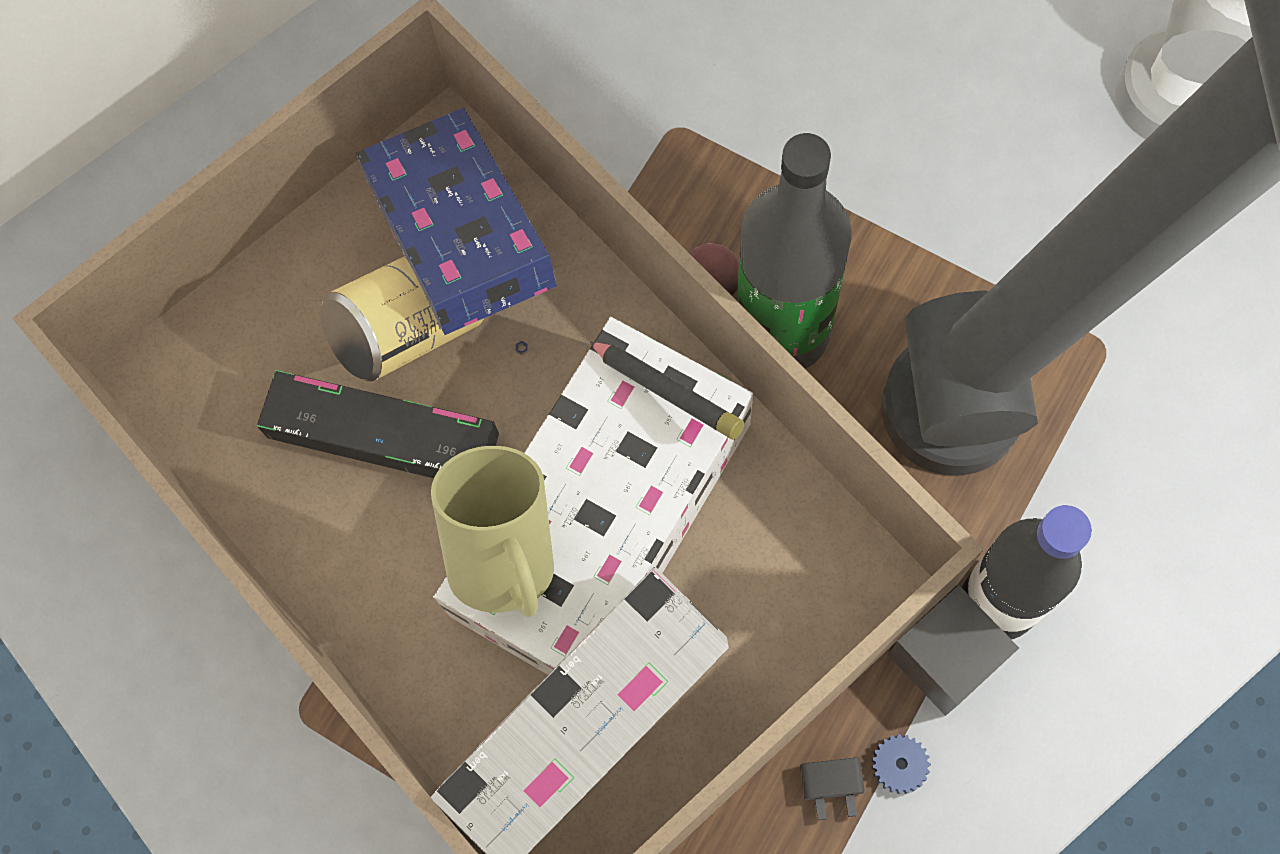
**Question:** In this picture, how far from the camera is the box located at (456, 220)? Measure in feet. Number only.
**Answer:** 3.9

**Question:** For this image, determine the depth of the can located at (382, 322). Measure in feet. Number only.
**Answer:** 3.8

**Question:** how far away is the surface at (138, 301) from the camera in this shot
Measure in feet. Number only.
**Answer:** 4.1

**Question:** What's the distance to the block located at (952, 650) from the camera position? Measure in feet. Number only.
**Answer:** 3.7

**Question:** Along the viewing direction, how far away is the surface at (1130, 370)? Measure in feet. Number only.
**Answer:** 4.1

